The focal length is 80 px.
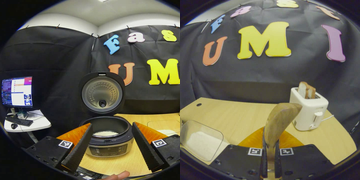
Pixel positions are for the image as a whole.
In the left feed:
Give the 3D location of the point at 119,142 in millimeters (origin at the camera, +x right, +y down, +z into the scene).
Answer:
(66, 163, 161)

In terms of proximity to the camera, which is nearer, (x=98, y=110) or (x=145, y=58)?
(x=98, y=110)

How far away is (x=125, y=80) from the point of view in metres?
0.732

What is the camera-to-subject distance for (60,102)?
885 mm

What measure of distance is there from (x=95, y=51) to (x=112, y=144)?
1.154 metres

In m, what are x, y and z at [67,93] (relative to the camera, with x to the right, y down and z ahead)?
(-0.275, 0.044, 0.919)

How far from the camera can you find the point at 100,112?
36.6 cm

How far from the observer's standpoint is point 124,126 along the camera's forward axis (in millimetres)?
271

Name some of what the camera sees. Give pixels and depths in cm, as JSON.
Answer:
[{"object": "rice cooker", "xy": [108, 136], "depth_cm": 19.3}]

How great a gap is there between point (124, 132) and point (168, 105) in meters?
0.639

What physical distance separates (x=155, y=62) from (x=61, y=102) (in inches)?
43.27

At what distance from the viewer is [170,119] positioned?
1.114 feet

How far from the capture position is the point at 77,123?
3.125ft

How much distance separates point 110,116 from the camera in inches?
13.64

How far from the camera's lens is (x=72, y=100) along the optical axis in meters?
0.944

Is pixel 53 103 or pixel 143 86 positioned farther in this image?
pixel 53 103

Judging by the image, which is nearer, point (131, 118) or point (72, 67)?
point (131, 118)

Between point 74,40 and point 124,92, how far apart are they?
103.1 cm
